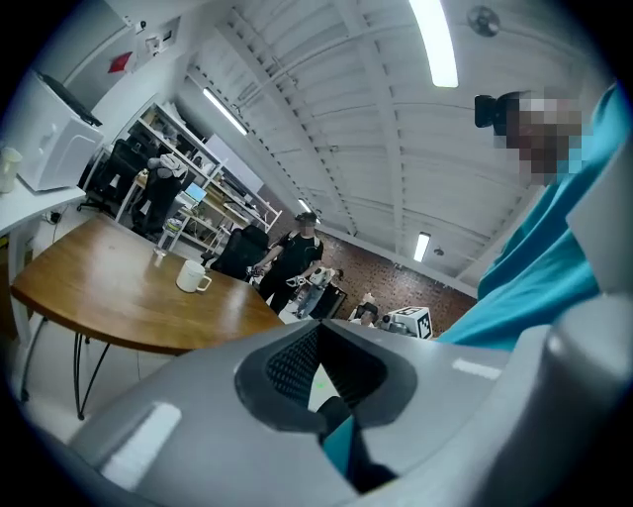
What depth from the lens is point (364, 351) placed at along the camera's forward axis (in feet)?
0.205

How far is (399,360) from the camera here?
0.176ft

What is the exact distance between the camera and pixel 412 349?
0.059 meters

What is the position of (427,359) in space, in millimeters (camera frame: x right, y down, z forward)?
(50, 50, 50)

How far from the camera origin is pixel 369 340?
2.75 inches

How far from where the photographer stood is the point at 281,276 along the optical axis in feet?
5.485

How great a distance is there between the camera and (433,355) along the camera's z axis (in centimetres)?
5.1

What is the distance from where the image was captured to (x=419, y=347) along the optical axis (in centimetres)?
5.9

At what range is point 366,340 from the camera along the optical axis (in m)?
0.070

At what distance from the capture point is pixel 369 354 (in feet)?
0.198
